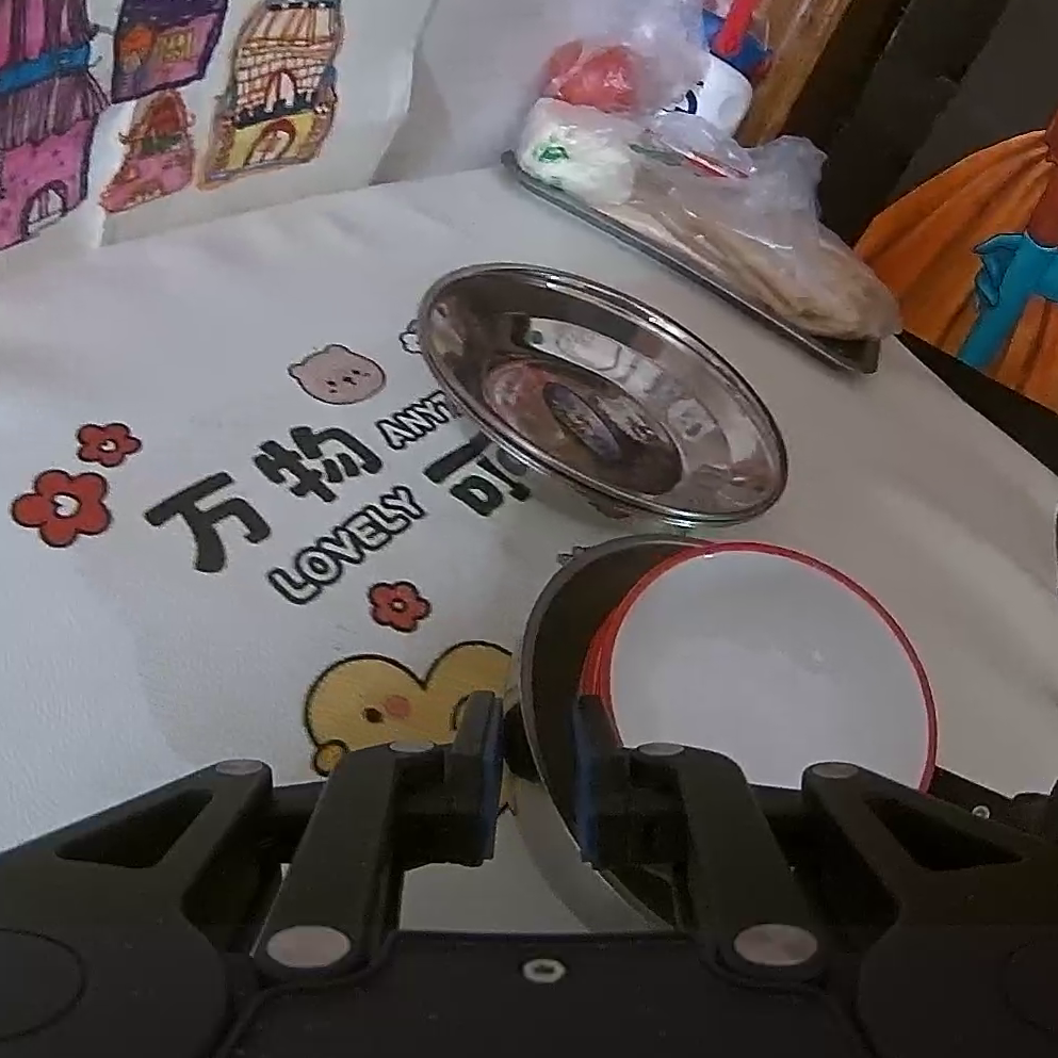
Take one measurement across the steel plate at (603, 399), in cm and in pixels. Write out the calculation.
Physical size ≈ 16.3 cm
Opposite edges: (427, 290), (780, 496)
Apparent size = √((780 - 427)² + (496 - 290)²) = 409 px
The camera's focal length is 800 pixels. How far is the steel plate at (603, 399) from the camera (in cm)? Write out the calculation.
Distance from the camera = focal length · physical size / apparent size = 800 · 16.3 / 409 = 31.9 cm
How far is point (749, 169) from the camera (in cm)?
52.2
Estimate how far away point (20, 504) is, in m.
0.202
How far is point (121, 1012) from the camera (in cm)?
4.6
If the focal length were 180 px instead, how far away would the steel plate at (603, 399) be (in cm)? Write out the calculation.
Distance from the camera = focal length · physical size / apparent size = 180 · 16.3 / 409 = 7.2 cm
